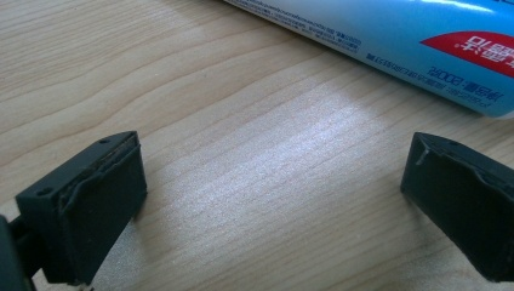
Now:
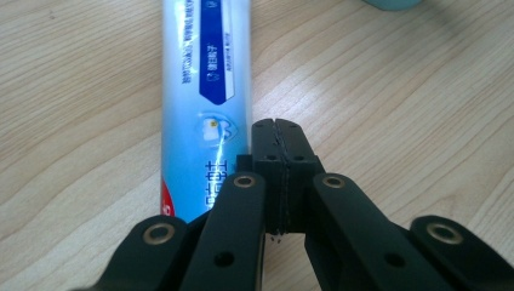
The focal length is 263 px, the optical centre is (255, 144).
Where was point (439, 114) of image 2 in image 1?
out of view
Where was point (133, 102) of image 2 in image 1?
[221, 25]
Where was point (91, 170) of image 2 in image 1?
[171, 82]
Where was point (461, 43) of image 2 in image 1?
out of view
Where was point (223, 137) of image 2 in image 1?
moved
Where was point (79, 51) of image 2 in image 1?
out of view
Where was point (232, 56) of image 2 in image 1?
out of view
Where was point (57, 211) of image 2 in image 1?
[132, 115]
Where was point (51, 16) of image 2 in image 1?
out of view
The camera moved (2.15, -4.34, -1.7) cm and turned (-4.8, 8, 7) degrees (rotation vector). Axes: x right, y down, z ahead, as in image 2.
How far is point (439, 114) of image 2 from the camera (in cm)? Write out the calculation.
In image 1: out of view, so can't triangulate
Estimated depth: about 15.4 cm
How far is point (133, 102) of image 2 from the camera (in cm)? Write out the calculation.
In image 1: (221, 25)
Lens distortion: small
Corrected for the turn = (221, 25) rotated by (4.8, -8, -7) degrees = (163, 1)
Shift in y = 1 - 102 = -101 px
Pixels from centre = 1 - 144 = -143 px
Depth = (focal length * move down - pixels from centre * move ahead) / shift = (263 * (-4.34) - (-143) * (-1.7)) / (-101) = (-1141.42 - 243.1) / (-101) = -1384.52 / (-101) = 13.7 cm
